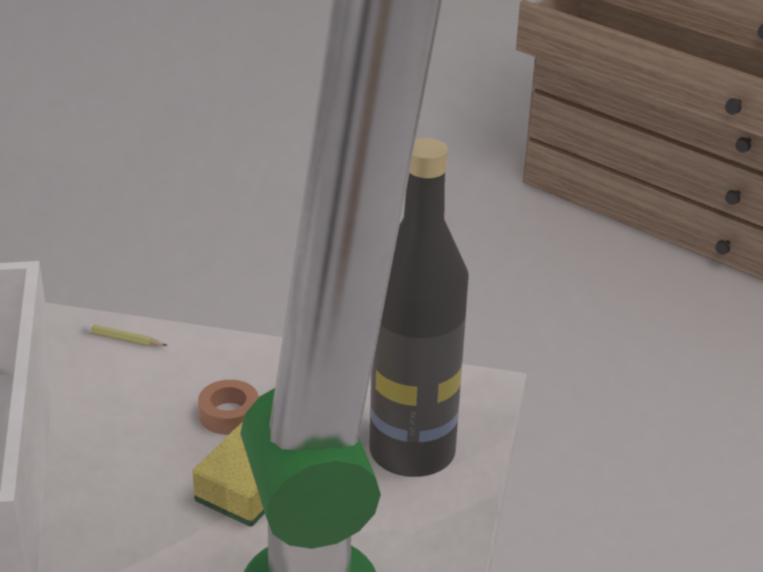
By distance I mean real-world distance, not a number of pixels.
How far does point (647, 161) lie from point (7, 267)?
1.630m

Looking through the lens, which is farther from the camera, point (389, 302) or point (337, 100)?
point (389, 302)

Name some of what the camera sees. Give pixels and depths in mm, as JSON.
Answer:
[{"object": "pencil", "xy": [121, 335], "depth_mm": 1343}]

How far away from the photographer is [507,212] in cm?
276.6

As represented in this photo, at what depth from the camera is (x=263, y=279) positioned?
2.563 meters

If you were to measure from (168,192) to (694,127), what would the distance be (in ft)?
3.354

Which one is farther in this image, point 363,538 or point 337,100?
point 363,538

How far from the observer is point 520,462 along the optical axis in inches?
86.01

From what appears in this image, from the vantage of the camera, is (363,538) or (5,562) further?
(363,538)

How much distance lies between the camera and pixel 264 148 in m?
2.943

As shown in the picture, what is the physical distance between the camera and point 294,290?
894 mm

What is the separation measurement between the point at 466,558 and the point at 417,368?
0.157m

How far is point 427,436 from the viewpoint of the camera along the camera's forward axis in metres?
1.181

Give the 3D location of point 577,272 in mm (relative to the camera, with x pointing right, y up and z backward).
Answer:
(362, 25, -2606)

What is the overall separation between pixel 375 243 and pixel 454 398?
0.347 m

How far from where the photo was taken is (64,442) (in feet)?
4.039

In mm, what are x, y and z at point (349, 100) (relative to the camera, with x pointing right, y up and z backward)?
(-18, 105, -805)

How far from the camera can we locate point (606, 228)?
2.729 meters
